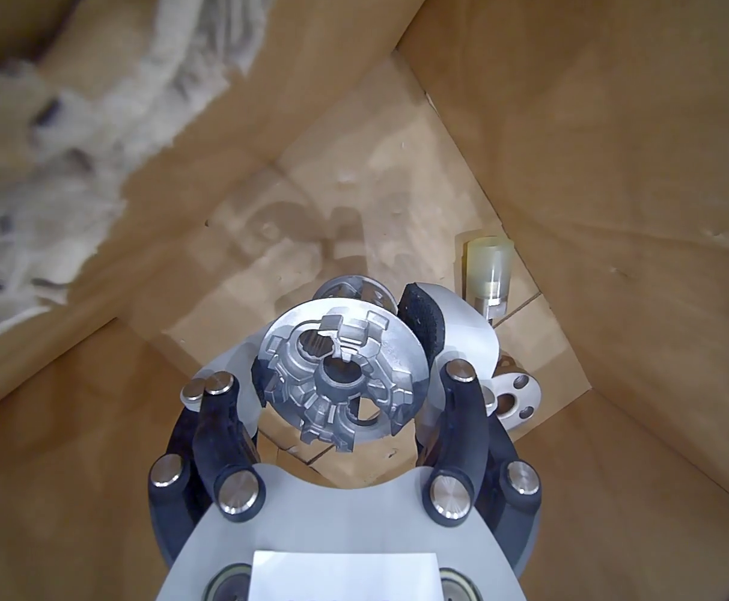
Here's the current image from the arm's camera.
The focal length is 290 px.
> Is the surface at (x=516, y=177) at a shallower depth than the surface at (x=444, y=8)? Write 1 for yes and 0 for no.
0
> Is the surface at (x=509, y=493) at a shallower depth than the surface at (x=439, y=79)? Write 1 for yes and 0 for no.
1
> Guess how far the surface at (x=320, y=126) is from the lens. Report lengths in m.
0.145
> How far is the surface at (x=125, y=551) from me, looking through this camera (m)?
0.103
> Please report the distance between the lens and the surface at (x=122, y=520). Report lengths in m.
0.109
